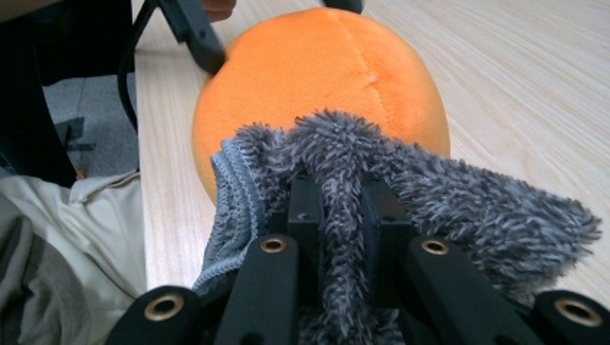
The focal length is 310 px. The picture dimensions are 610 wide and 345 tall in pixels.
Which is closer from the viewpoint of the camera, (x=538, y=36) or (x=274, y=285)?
(x=274, y=285)

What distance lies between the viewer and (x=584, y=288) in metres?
0.15

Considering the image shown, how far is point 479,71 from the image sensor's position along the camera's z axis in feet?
0.91

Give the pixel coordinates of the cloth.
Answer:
(439, 194)

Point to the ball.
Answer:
(317, 63)

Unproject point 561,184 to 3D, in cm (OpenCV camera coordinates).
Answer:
(15.9, 0.8, 19.2)

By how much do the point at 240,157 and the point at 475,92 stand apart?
23.7cm

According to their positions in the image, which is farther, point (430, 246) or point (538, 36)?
point (538, 36)

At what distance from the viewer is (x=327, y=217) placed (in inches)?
3.25

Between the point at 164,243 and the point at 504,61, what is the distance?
0.32 m

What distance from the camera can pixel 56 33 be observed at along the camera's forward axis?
32.0cm

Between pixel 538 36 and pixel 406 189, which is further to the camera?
pixel 538 36

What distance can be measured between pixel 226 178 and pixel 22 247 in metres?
0.25

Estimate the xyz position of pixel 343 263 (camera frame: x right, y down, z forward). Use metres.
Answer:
(0.009, 0.023, 0.077)

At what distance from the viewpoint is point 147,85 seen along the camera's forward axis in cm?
28.8

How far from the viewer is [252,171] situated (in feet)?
0.30

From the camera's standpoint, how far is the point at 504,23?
0.33 metres

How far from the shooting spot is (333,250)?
7.9 centimetres

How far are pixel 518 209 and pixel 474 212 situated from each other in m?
0.01
